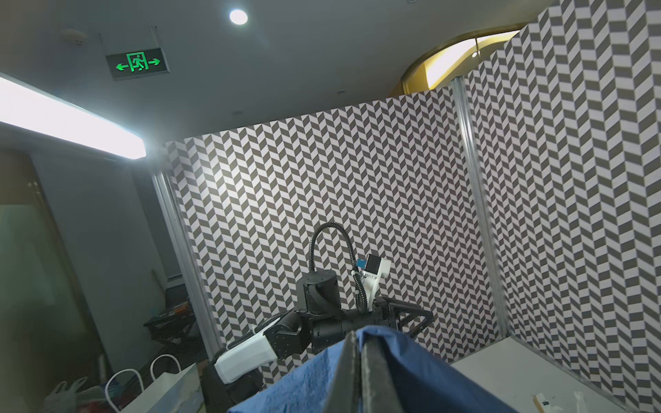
### I need to know which is nearer the camera, pixel (369, 396) or pixel (467, 297).
pixel (369, 396)

### What's the distance from my viewpoint to pixel (479, 162) in centimetres? Digits only.
78.4

### How far is it from pixel (77, 115) over to pixel (305, 291) in centimetres? Digits only.
52.6

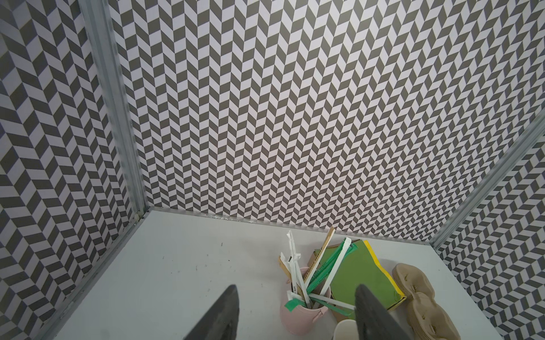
### What's the distance from my viewpoint to pixel (224, 267) in centimetres? Digits only.
52.8

### How far is it from pixel (253, 87) over to pixel (329, 163) in centimetres? Digits only.
31.0

